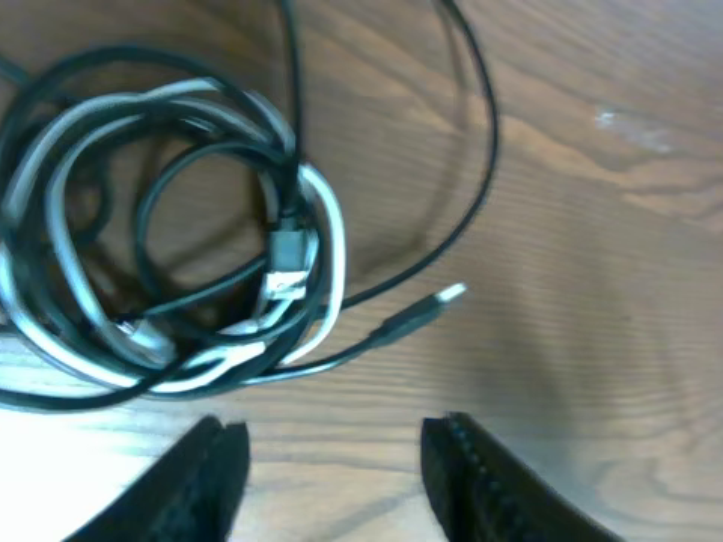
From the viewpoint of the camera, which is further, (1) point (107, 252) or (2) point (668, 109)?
(2) point (668, 109)

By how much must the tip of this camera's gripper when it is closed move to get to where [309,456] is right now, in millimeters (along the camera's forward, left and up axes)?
(131, 18, -53)

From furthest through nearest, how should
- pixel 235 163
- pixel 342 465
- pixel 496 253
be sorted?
1. pixel 496 253
2. pixel 342 465
3. pixel 235 163

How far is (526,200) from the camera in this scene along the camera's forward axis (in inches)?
11.06

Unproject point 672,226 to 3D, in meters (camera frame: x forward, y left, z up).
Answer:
(0.363, -0.224, 0.032)

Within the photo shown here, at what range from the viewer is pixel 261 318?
0.188 m

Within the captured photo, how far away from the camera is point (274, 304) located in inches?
7.36

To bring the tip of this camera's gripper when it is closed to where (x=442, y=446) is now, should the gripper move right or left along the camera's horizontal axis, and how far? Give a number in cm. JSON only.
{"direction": "right", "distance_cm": 2.1}

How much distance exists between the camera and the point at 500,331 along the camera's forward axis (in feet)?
0.927

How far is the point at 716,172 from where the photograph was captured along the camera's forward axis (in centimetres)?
38.9

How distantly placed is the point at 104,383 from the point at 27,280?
5.1 centimetres

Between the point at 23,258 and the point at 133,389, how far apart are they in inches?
2.24

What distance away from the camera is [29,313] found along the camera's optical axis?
0.143 m

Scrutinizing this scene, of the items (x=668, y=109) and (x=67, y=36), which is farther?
(x=668, y=109)

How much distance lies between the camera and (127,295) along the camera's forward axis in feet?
0.580

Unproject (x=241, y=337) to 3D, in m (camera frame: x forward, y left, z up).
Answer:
(0.176, 0.044, -0.024)

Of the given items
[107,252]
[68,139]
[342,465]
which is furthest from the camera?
[342,465]

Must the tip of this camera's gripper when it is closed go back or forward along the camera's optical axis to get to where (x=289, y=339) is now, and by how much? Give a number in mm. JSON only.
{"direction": "forward", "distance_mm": 96}

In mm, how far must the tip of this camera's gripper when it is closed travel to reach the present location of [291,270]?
91

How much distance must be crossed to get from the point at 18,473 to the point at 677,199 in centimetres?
41.9

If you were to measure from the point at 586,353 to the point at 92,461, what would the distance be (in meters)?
0.290

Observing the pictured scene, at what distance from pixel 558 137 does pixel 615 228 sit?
8.1 centimetres

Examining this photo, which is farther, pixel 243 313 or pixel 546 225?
pixel 546 225

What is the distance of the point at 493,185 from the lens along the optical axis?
0.267 m

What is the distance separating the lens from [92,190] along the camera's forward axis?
0.167m

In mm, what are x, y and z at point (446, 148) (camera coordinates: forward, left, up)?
(247, -42, 61)

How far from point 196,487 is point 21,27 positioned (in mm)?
161
